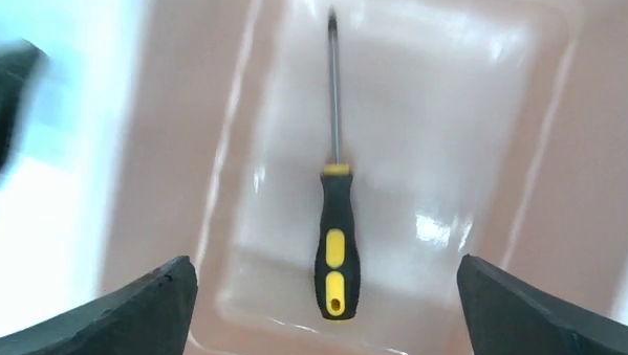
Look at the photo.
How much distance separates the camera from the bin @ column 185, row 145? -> Depth: 32.9 cm.
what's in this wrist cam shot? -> A black and yellow screwdriver lying in a shallow pinkish-beige tray, with dark gripper fingers at the lower left and right edges.
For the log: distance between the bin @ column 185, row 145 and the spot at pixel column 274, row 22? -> roughly 10.5 cm
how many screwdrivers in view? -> Just one.
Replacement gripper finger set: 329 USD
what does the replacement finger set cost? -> 329 USD
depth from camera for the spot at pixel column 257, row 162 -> Roughly 32.2 cm from the viewpoint.
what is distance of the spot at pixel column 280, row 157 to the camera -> 32.1 cm from the camera.
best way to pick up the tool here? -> Close the fingers across the sides of the handle rather than the thin metal shaft.
